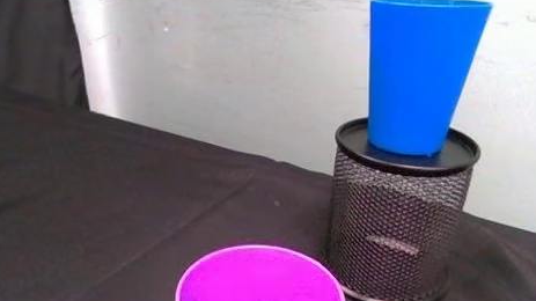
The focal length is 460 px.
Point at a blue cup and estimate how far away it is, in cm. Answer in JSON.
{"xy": [424, 37], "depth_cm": 22.9}
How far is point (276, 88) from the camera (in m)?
0.792
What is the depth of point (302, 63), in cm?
74.7
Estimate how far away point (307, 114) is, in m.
0.779
